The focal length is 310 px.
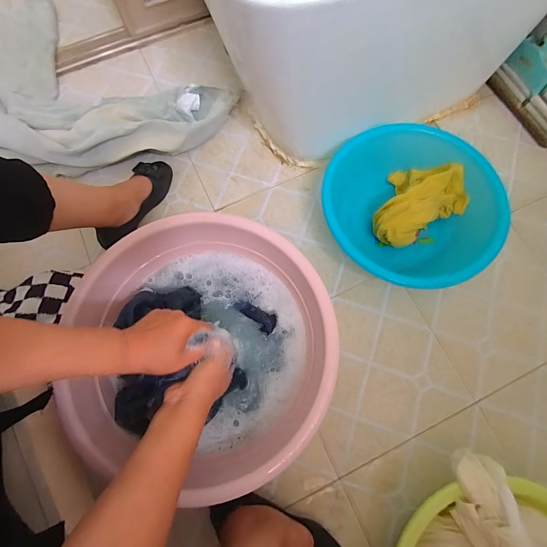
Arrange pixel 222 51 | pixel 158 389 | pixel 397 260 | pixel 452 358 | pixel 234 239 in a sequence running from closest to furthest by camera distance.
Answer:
pixel 158 389, pixel 234 239, pixel 452 358, pixel 397 260, pixel 222 51

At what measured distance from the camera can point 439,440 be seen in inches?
22.76

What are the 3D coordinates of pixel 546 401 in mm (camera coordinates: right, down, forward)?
(521, 245, 592)

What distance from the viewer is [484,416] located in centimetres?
58.5

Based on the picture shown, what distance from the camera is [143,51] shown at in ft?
2.86

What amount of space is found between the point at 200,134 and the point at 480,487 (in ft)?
2.80

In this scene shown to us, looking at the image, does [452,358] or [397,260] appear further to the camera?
[397,260]

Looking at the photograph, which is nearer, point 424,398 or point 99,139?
point 424,398

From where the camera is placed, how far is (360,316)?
0.65m

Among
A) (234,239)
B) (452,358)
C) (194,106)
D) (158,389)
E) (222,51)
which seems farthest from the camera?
(222,51)

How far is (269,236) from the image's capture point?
0.51m

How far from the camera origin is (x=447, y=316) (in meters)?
0.65

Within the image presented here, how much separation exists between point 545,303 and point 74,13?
145.6cm

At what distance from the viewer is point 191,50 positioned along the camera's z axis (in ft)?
2.96

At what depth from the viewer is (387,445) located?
1.894ft

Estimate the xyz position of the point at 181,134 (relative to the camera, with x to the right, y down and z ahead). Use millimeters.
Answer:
(-210, -316, 706)

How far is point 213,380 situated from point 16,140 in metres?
0.69

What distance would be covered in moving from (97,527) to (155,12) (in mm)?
1089

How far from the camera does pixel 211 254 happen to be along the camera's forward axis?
0.59m

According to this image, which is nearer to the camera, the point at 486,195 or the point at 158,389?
the point at 158,389

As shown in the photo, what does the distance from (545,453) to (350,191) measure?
613 millimetres

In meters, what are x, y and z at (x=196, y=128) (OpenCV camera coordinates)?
(-0.178, -0.335, 0.715)

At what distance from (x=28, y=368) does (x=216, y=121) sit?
659mm
